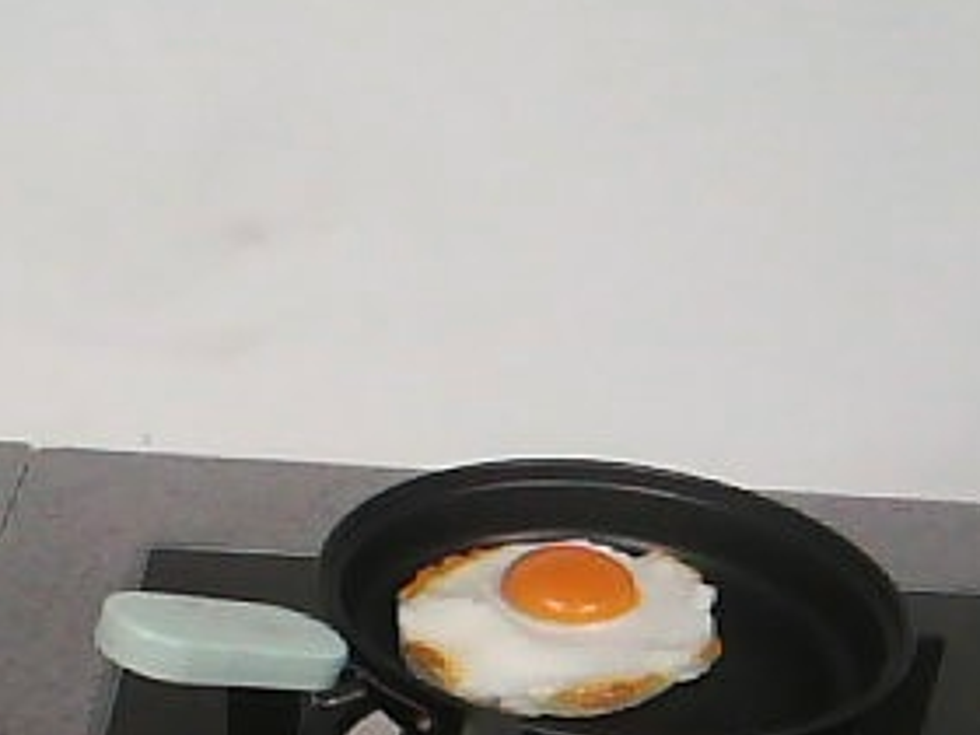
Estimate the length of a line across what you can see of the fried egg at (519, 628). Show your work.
Real size ≈ 9.1 cm
Edge pixels: (400, 628), (712, 628)
Size in pixels = 712 - 400 = 312 px
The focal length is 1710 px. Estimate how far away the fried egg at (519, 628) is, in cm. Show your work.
Distance from the camera = focal length * real size / size in pixels = 1710 * 9.1 / 312 = 49.9 cm
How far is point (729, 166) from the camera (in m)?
0.722
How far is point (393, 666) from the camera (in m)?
0.445
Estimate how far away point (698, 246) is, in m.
0.738
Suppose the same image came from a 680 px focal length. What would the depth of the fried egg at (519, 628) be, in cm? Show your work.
Distance from the camera = focal length * real size / size in pixels = 680 * 9.1 / 312 = 19.8 cm
